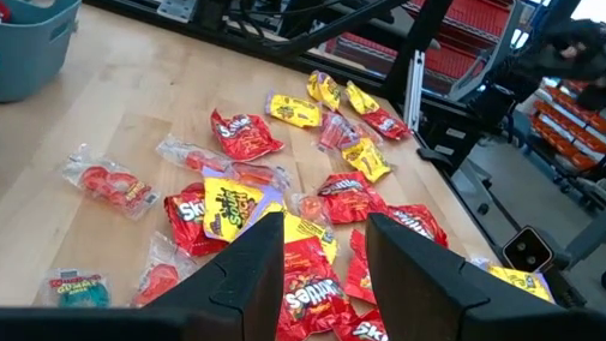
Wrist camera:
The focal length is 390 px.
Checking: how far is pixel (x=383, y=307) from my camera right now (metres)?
about 0.095 metres
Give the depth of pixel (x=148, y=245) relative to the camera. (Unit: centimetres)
about 27.3 centimetres
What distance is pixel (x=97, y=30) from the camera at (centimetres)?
about 52.5 centimetres
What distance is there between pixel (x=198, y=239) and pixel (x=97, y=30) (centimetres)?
about 40.1 centimetres
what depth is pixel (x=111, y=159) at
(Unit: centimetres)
about 32.9 centimetres
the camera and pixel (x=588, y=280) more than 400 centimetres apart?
nope
